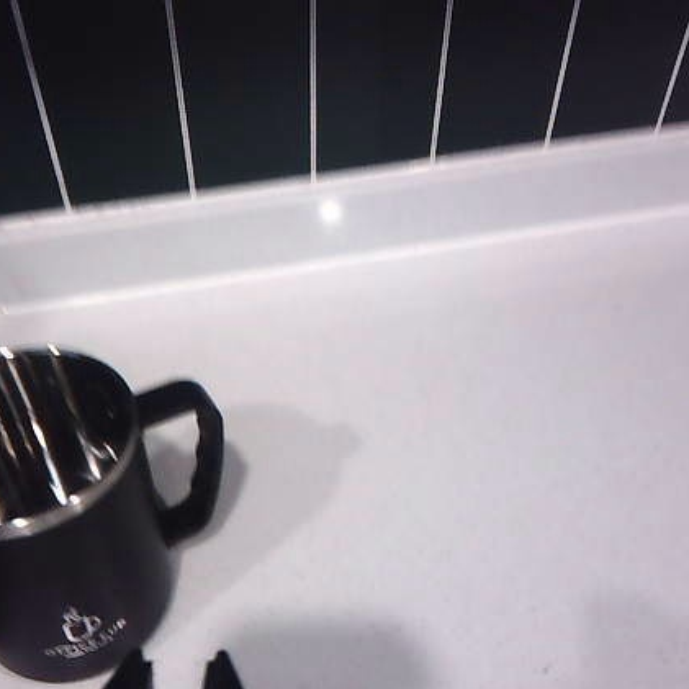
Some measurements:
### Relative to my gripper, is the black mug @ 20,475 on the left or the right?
My answer: left.

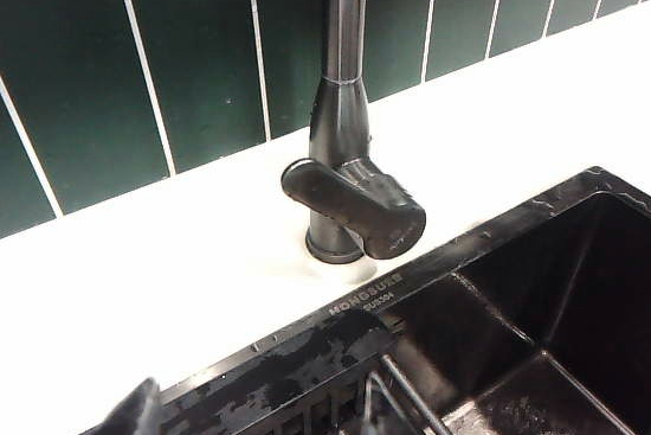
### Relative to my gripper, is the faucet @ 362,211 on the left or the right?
My answer: right.

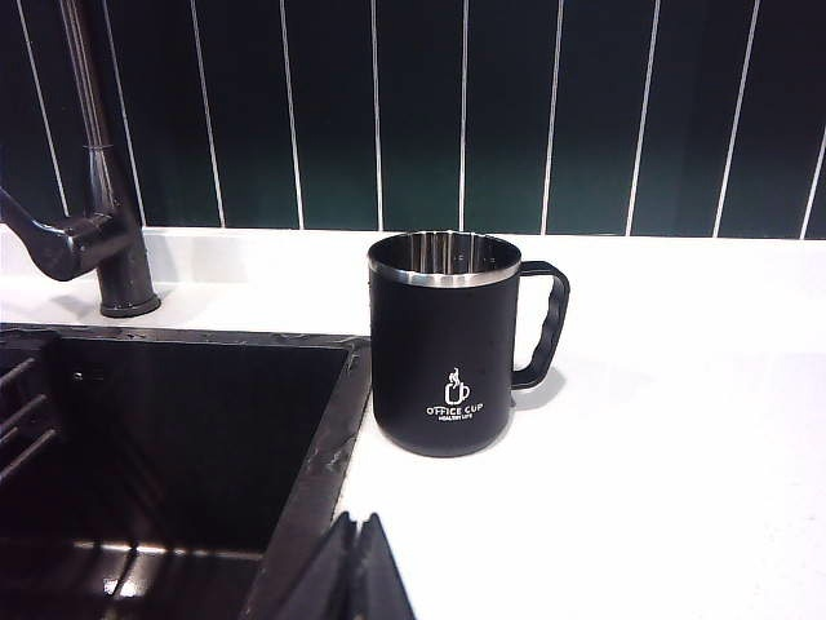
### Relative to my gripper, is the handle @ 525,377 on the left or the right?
My answer: right.

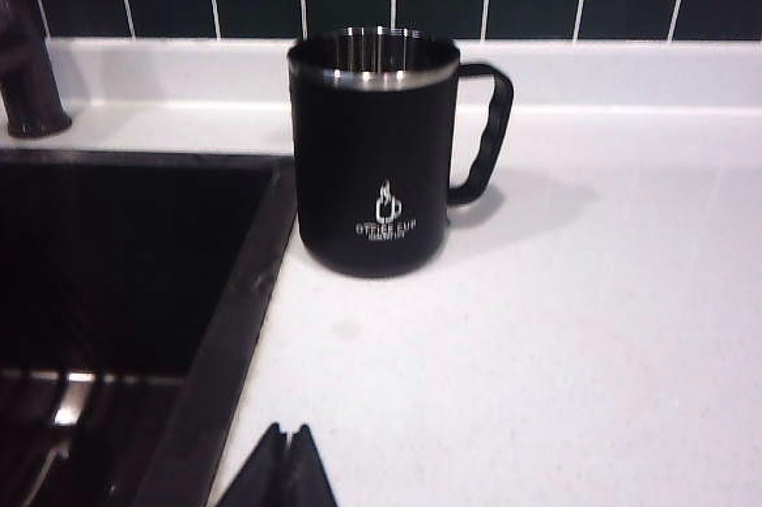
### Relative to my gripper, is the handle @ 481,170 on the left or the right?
My answer: right.

